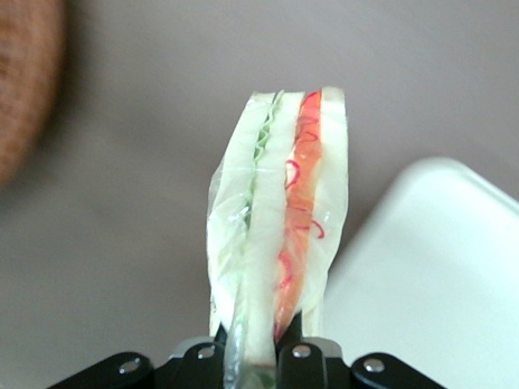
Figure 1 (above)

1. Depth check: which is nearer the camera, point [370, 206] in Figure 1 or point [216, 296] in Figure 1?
Point [216, 296] in Figure 1
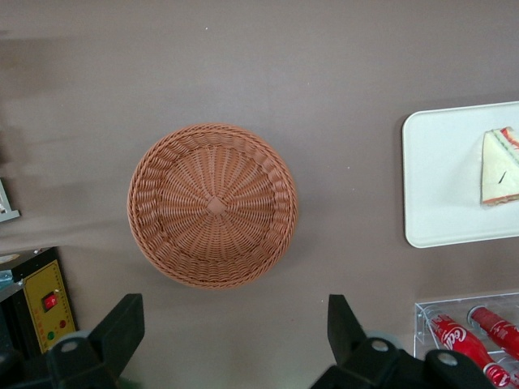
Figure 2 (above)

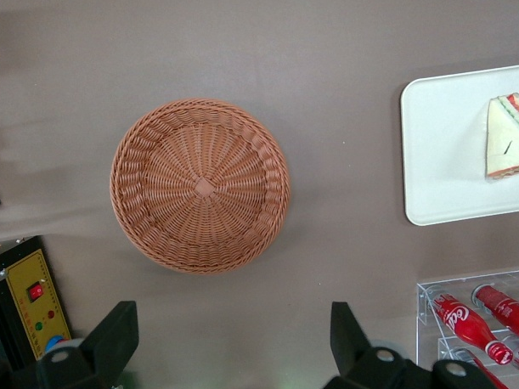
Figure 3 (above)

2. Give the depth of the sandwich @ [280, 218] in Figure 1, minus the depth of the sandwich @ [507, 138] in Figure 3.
-40.1 centimetres
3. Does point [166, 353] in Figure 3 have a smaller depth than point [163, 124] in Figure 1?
No
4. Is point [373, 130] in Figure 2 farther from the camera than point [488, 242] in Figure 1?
Yes
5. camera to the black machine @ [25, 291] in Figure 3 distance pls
Approximately 53.4 centimetres
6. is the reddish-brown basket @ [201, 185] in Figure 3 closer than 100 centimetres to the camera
Yes
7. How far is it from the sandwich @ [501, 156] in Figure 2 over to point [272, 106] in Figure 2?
Approximately 42.4 centimetres
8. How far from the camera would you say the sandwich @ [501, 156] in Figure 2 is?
Approximately 56.6 centimetres
